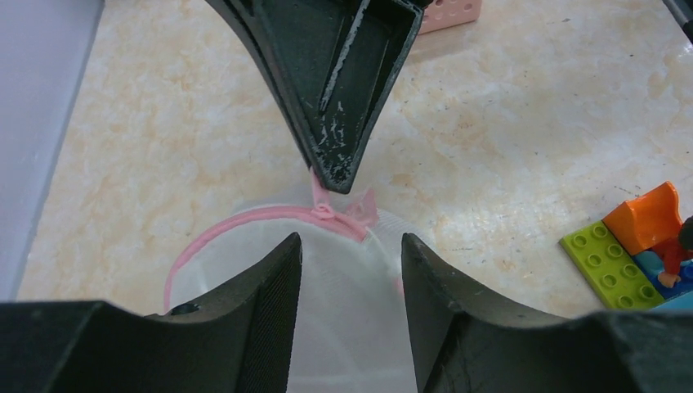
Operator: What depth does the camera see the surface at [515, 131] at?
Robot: Somewhere near 32.2 centimetres.
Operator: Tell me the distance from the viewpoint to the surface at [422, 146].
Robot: Somewhere near 33.7 centimetres.
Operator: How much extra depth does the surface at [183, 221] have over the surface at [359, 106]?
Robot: by 21.9 centimetres
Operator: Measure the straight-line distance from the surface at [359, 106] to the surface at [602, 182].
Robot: About 24.7 centimetres, straight-line.
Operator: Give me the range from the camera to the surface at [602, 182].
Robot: I'd estimate 28.7 centimetres.
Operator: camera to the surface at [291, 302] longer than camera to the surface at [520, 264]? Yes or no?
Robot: No
